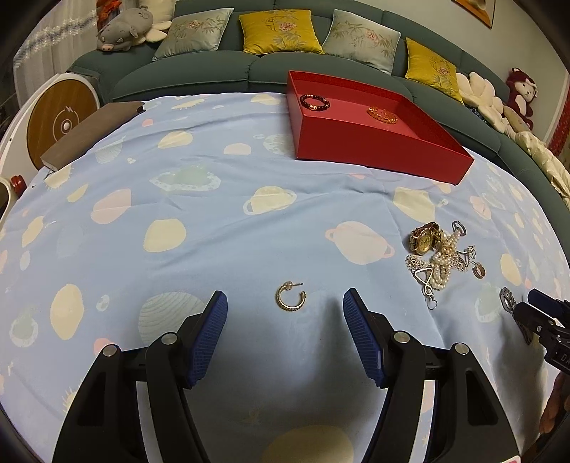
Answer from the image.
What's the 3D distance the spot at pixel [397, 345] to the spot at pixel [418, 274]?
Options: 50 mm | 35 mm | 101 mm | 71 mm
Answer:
101 mm
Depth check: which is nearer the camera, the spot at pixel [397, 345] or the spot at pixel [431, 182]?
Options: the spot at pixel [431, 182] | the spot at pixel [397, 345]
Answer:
the spot at pixel [397, 345]
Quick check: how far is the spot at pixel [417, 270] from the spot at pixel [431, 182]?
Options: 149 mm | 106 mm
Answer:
149 mm
